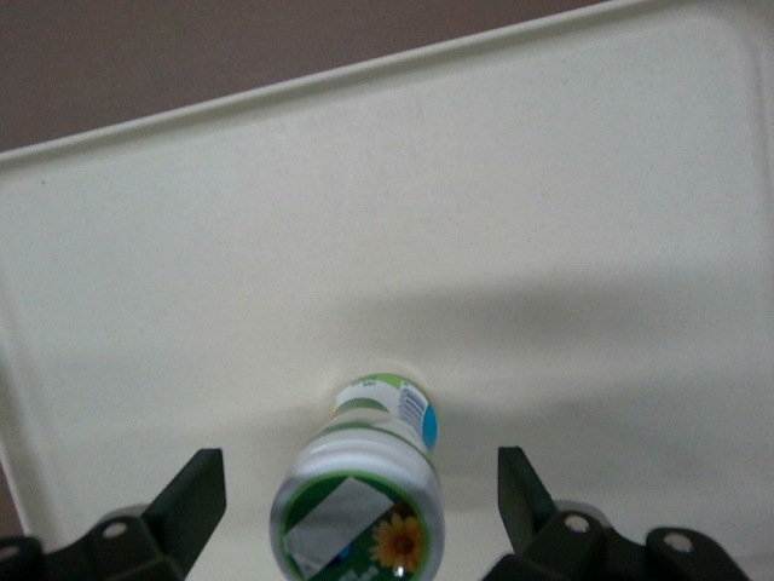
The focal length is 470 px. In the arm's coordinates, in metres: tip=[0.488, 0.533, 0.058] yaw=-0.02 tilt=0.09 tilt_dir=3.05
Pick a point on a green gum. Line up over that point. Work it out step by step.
Green gum: at (363, 502)
Where the gripper would land: (363, 451)
Offset right in the picture: about 0.004 m
Offset up in the picture: about -0.005 m
Picture right, in the arm's axes = (cos(yaw), sin(yaw)) = (cos(-0.02), sin(-0.02)) = (1.000, -0.020)
Picture up, in the arm's axes = (-sin(yaw), cos(yaw)) = (0.020, 1.000)
Move = offset right * picture right + offset up * picture up = 0.004 * (1.000, -0.020) + (-0.005) * (0.020, 1.000) = (0.004, -0.005) m
Goal = tip + move = (0.488, 0.533) + (0.004, -0.005) = (0.492, 0.528) m
Length of the move = sqrt(0.004^2 + (-0.005)^2) = 0.006 m
Lined up to begin with (within 0.02 m)? 0.006 < 0.02, so yes
